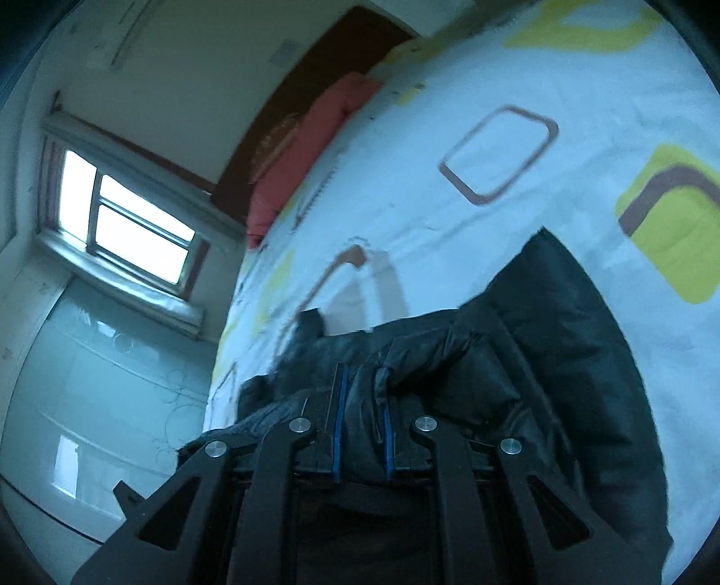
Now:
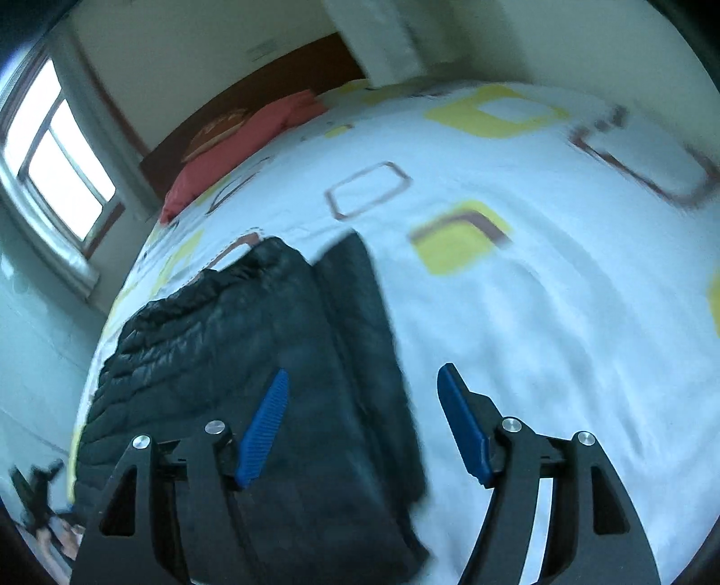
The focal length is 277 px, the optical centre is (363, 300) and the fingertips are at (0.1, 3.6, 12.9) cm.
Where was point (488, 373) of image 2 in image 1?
out of view
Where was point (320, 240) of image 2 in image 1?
[463, 244]
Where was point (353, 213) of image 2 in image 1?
[499, 189]
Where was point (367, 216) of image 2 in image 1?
[525, 191]
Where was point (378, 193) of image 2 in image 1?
[523, 152]
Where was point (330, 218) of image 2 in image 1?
[465, 203]
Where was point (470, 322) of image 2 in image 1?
out of view
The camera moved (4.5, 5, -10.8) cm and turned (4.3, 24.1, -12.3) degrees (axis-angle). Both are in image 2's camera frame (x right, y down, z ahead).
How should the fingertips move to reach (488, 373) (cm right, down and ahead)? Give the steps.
In image 1: out of view, so can't triangulate
Estimated depth ~ 14.8 cm
Right of the camera ~ 7.3 cm
Down from the camera ~ 4.3 cm
From the fingertips = (right, down, depth) - fingertips = (7.3, 4.3, 14.8) - (0.1, 3.6, 12.9) = (7.2, 0.7, 1.9) cm
Between the fingers? no
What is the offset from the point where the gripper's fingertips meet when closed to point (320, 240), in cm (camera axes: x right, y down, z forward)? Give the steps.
In image 1: (463, 244)
Lens distortion: small
With the camera's turn undone = (463, 244) rotated by (-4.3, -24.1, 12.3) degrees = (349, 277)
Disparity in y = 277 - 240 = 37 px
Pixels from centre = 277 - 300 = -23 px
Depth = (focal length * move down - pixels from centre * move ahead) / disparity = (277 * 5 - (-23) * (-10.8)) / 37 = (1385 - 248.4) / 37 = 1136.6 / 37 = 30.7 cm
Right of the camera ~ -4.9 cm
Down from the camera ~ -6.8 cm
From the fingertips = (right, down, depth) - fingertips = (-4.9, -6.8, 30.7) - (0.1, 3.6, 12.9) = (-5.0, -10.4, 17.8) cm
Between the fingers? no
